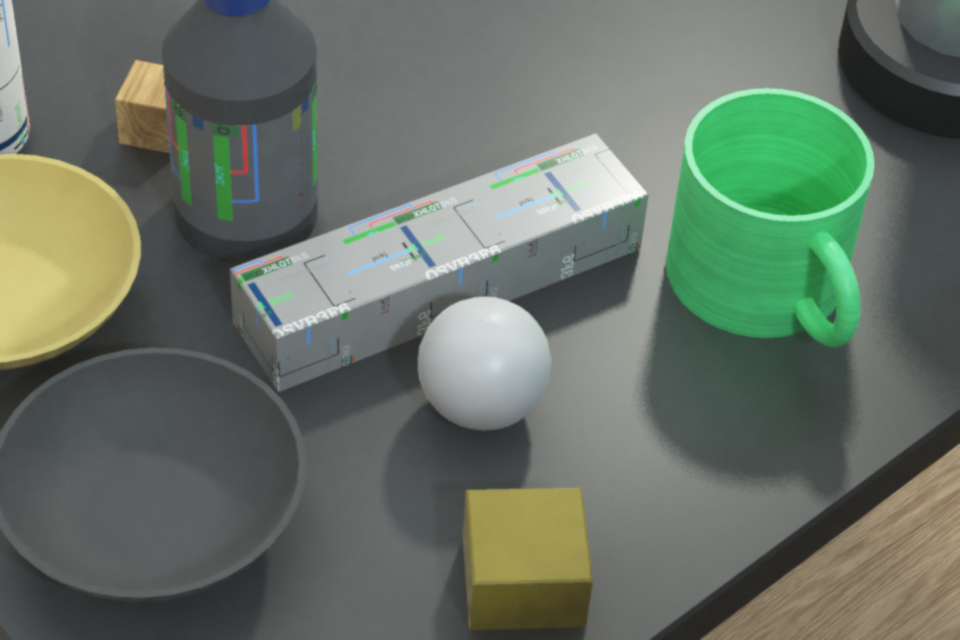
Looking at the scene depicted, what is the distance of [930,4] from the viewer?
106.2 cm

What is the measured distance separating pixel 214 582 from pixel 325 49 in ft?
1.144

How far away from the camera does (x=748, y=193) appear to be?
1038mm

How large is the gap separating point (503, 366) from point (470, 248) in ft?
0.261

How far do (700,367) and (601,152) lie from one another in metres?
0.112

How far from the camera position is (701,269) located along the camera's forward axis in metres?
0.980

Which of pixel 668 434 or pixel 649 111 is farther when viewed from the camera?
pixel 649 111

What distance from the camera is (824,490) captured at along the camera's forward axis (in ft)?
3.076

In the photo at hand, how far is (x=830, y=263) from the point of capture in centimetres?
93.7

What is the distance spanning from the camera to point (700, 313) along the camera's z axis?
998 millimetres

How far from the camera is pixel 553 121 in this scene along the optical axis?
108.1 cm

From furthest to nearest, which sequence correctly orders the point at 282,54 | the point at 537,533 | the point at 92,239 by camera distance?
the point at 92,239 > the point at 282,54 > the point at 537,533

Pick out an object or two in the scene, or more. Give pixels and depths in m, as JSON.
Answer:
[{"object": "box", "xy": [435, 259], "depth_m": 0.965}, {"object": "bowl", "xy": [149, 474], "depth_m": 0.921}]

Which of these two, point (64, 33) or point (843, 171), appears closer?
point (843, 171)

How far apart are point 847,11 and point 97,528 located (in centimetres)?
46.0

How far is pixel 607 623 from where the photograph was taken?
0.888 metres

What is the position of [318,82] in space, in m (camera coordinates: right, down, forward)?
(-0.080, -0.118, 1.092)

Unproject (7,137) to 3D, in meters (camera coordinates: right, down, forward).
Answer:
(-0.221, -0.085, 1.030)
